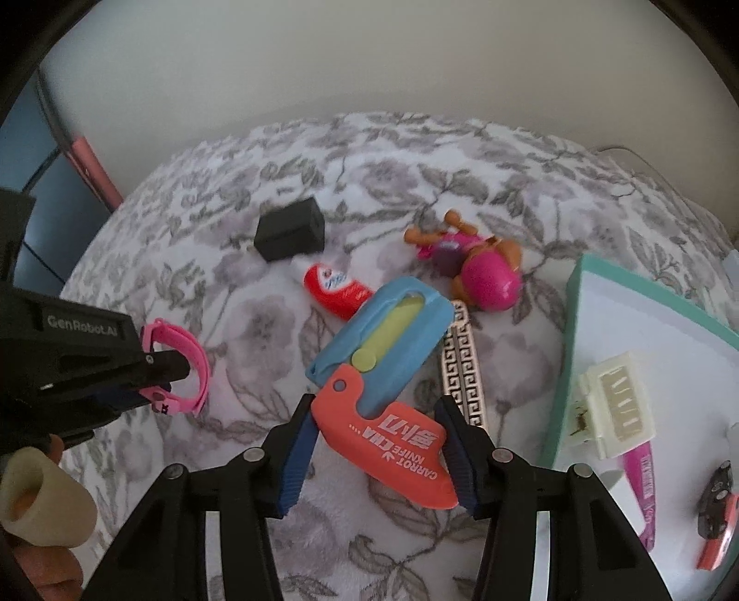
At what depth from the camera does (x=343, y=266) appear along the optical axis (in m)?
0.206

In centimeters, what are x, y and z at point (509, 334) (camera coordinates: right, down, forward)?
(8.3, 0.5, 16.1)

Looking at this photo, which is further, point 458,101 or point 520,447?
point 458,101

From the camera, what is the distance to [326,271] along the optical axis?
0.598ft

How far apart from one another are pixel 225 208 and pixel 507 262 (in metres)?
0.310

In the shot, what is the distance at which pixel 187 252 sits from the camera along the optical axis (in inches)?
9.89

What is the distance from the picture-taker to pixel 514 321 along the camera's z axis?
0.538ft

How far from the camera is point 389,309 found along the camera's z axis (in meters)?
0.121

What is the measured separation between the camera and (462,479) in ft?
0.254

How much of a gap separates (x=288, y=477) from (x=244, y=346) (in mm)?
136

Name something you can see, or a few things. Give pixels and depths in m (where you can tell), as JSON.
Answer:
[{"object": "teal-rimmed white tray", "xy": [573, 333], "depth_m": 0.125}, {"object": "carrot knife toy", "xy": [384, 365], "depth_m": 0.112}, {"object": "patterned bar", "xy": [462, 365], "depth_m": 0.143}, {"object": "pink strip", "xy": [642, 481]}, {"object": "pink doll toy", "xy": [476, 268], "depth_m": 0.149}, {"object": "small toy car", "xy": [716, 509]}]

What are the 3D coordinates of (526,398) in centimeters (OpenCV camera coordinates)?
(8.6, 4.1, 14.1)

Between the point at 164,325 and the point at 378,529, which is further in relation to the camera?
the point at 164,325

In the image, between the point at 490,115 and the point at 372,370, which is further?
the point at 490,115

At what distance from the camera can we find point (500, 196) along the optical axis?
21.1 cm

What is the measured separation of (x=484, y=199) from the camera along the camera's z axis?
0.218 meters

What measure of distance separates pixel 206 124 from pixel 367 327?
0.722m

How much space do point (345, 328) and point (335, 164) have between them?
24.0cm
